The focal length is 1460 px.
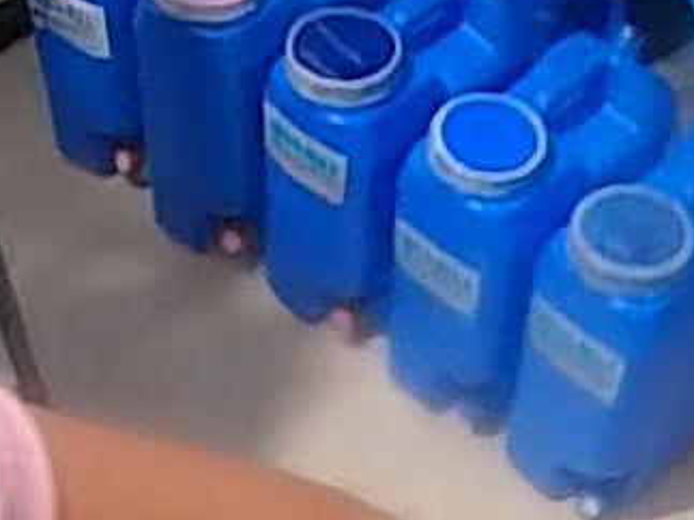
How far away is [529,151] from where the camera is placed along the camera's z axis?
4.989 feet

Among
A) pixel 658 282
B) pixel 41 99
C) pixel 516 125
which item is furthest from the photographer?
pixel 41 99

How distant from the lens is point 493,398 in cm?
176.6

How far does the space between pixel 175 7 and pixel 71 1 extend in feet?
0.550

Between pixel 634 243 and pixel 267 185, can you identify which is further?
pixel 267 185

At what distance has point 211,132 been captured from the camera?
5.742 ft

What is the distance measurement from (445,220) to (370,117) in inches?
5.84

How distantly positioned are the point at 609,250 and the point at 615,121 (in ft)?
0.739

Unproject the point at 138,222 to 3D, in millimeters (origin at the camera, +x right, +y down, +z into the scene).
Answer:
(-285, -51, 2031)

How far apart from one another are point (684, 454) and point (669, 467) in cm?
2.7

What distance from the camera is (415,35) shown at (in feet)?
5.816

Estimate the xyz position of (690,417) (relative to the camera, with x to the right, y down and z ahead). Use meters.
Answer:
(0.440, 0.202, 1.839)

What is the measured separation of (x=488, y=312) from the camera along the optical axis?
160.8cm

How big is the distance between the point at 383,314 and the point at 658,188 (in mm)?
443

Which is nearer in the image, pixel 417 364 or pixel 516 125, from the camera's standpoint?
pixel 516 125

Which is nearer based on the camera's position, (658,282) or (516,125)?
(658,282)

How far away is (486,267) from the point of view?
1.537 meters

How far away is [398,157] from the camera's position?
152.2 cm

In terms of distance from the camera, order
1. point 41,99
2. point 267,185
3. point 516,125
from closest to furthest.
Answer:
point 516,125 → point 267,185 → point 41,99

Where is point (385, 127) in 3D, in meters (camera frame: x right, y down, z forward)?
(0.043, -0.143, 1.595)

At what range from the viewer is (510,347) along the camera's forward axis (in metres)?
1.653

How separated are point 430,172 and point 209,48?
0.336 metres

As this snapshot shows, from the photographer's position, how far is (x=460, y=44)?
5.393 ft
